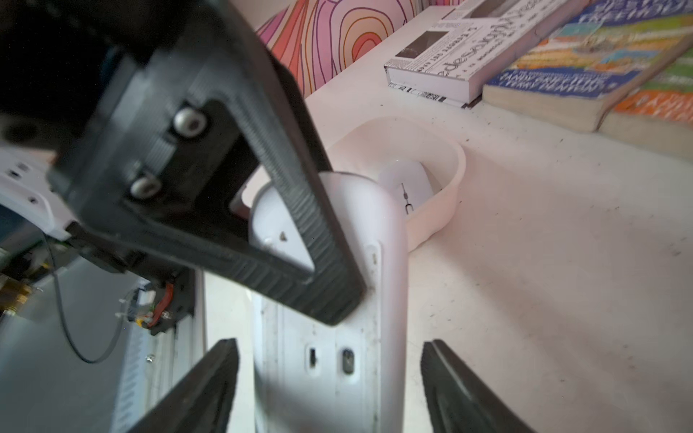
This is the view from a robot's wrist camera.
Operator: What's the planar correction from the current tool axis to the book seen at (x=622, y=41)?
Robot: right 31.3 cm and up 12.8 cm
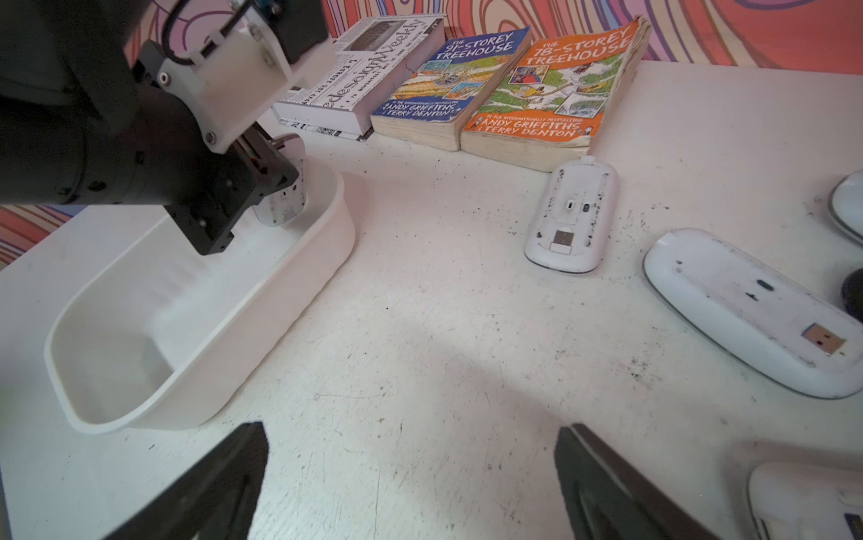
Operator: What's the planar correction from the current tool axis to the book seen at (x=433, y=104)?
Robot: right 1.6 cm and up 9.1 cm
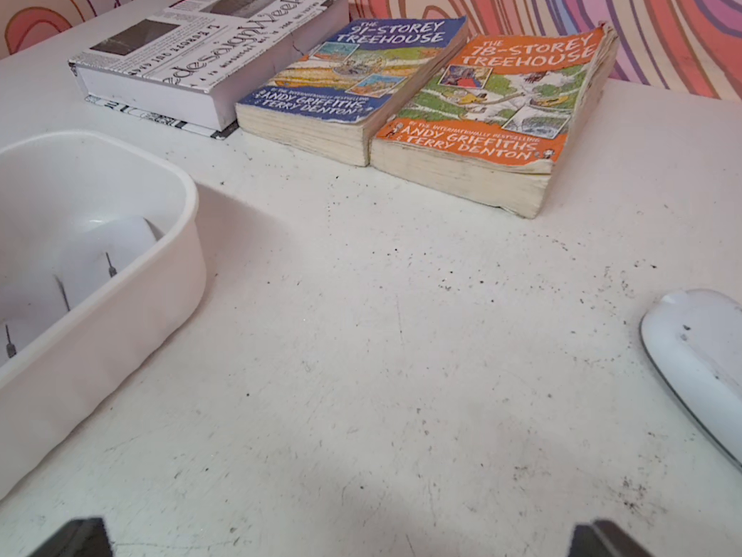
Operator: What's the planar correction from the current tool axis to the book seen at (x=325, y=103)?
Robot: left 2.1 cm and up 3.0 cm
